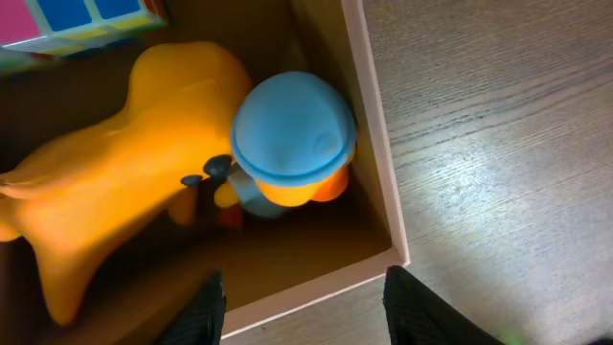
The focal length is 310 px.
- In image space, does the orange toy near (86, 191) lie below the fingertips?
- No.
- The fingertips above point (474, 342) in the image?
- Yes.
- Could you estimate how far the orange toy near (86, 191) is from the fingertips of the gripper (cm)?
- Around 10.6 centimetres.
